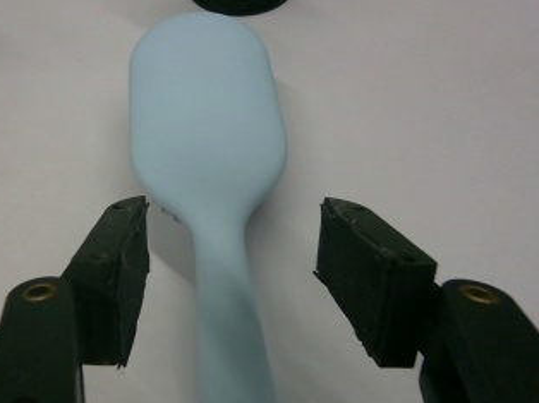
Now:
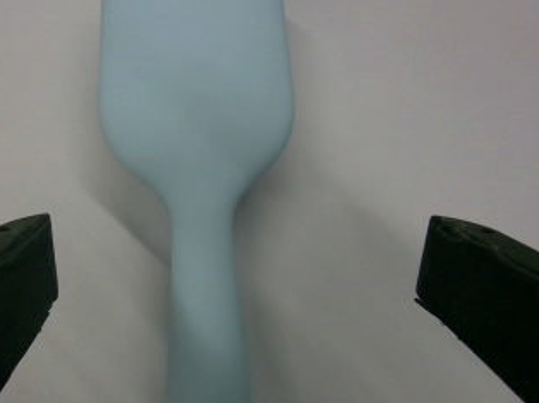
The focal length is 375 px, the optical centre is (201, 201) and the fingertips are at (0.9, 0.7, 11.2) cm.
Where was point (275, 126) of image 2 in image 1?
[273, 157]
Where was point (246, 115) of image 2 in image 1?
[247, 148]
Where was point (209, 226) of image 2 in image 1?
[225, 236]
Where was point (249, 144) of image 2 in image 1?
[252, 170]
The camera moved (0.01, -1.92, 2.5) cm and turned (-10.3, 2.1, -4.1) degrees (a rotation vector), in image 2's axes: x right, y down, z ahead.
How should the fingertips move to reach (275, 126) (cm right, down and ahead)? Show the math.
Same point in image 1: (273, 157)
Lens distortion: small
Corrected for the turn = (273, 157) rotated by (10.3, -2.1, 4.1) degrees = (267, 92)
Disparity in y = 92 - 126 = -34 px
Pixels from centre = 92 - 201 = -109 px
Depth = (focal length × move down - pixels from centre × move ahead) / disparity = (375 × (-1.92) - (-109) × 2.5) / (-34) = (-720 - (-272.5)) / (-34) = -447.5 / (-34) = 13.2 cm
Right of the camera = (x - centre x) × depth / focal length = (275 - 201) × 13.2 / 375 = 2.6 cm
Down from the camera = (y - centre y) × depth / focal length = (126 - 201) × 13.2 / 375 = -2.6 cm
Offset = (right, down, depth) - fingertips = (2.6, -2.6, 13.2) - (0.9, 0.7, 11.2) = (1.7, -3.3, 2.0) cm
Is that point where the fingertips would close? no
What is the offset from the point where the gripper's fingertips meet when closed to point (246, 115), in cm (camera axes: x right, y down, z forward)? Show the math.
Same point in image 1: (247, 148)
Lens distortion: small
Corrected for the turn = (247, 148) rotated by (10.3, -2.1, 4.1) degrees = (241, 80)
Disparity in y = 80 - 115 = -35 px
Pixels from centre = 80 - 201 = -121 px
Depth = (focal length × move down - pixels from centre × move ahead) / disparity = (375 × (-1.92) - (-121) × 2.5) / (-35) = (-720 - (-302.5)) / (-35) = -417.5 / (-35) = 11.9 cm
Right of the camera = (x - centre x) × depth / focal length = (246 - 201) × 11.9 / 375 = 1.4 cm
Down from the camera = (y - centre y) × depth / focal length = (115 - 201) × 11.9 / 375 = -2.7 cm
Offset = (right, down, depth) - fingertips = (1.4, -2.7, 11.9) - (0.9, 0.7, 11.2) = (0.5, -3.4, 0.7) cm
Is that point where the fingertips would close? no
